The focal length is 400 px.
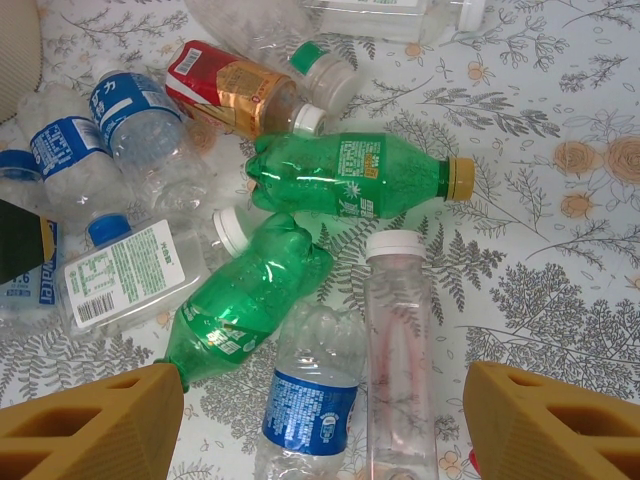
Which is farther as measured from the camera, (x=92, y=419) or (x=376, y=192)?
(x=376, y=192)

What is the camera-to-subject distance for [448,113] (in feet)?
1.068

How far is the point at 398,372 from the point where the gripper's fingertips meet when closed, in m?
0.145

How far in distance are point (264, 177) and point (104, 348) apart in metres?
0.202

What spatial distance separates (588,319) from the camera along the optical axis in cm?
27.1

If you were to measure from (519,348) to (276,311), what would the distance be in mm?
172

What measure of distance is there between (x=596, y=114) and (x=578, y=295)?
143 millimetres

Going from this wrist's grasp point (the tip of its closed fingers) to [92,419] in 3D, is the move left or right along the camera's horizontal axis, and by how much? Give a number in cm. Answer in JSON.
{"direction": "left", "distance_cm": 4.0}

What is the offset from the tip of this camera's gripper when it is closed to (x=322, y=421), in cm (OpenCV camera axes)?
(0.0, 7.5, 14.1)

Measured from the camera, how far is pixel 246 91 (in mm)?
299

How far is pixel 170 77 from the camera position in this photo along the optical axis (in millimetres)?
311

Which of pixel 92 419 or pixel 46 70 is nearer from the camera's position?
pixel 92 419

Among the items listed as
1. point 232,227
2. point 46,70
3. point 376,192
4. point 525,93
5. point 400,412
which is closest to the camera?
point 400,412

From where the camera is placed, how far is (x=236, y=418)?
296mm

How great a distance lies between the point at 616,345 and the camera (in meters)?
0.264

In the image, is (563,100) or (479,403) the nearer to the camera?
(479,403)

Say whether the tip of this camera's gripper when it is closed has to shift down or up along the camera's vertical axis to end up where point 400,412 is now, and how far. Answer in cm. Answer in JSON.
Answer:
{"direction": "down", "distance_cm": 6.1}

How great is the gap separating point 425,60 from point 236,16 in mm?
165

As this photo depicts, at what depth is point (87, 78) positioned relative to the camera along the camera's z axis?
15.98 inches

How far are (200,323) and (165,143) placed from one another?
5.76 inches

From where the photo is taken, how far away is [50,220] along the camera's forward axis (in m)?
0.323

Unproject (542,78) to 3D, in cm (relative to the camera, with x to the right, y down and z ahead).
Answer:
(18.1, -13.1, 31.8)

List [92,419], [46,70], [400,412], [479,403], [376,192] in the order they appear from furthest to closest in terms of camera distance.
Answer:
[46,70]
[376,192]
[400,412]
[479,403]
[92,419]

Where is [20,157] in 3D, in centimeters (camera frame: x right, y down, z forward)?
(-26.3, -7.1, 34.1)

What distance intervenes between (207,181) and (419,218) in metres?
0.169

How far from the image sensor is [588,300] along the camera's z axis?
274mm

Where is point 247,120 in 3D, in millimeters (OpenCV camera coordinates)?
(-57, -92, 305)
